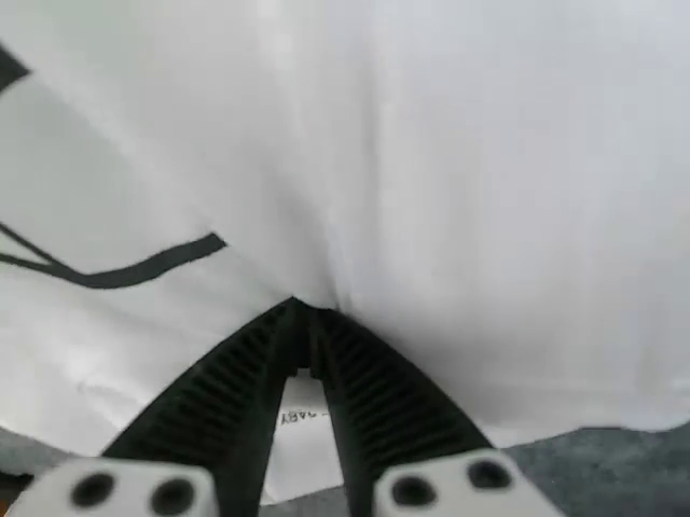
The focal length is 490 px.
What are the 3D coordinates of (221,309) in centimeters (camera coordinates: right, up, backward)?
(-3.1, -1.5, -12.9)

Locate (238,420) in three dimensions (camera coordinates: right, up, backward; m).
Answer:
(-0.018, -0.031, -0.090)

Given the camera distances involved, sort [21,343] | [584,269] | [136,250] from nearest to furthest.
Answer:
[584,269]
[136,250]
[21,343]

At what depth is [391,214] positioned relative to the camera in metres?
0.100

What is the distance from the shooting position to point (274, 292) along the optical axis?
0.121 metres

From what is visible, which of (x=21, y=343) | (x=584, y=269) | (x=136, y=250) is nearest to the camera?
(x=584, y=269)

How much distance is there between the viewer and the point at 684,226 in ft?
0.281

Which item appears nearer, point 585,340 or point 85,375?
point 585,340

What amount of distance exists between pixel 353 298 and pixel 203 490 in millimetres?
55

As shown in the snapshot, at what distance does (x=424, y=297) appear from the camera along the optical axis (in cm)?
10.9

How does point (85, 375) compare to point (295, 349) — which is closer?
point (295, 349)

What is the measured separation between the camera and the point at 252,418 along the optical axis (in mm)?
92

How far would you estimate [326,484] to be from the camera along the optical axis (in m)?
0.164

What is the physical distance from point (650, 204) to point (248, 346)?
0.082 metres

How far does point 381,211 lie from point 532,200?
29 millimetres

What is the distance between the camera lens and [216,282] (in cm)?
12.3

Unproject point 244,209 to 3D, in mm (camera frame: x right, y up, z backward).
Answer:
(-21, 9, -107)

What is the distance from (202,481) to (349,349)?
0.141 ft

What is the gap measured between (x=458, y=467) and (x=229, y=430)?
0.132ft

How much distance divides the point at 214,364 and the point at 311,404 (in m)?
0.041

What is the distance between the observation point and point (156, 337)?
5.50 inches

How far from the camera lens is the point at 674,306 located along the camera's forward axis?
96mm

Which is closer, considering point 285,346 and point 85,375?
point 285,346
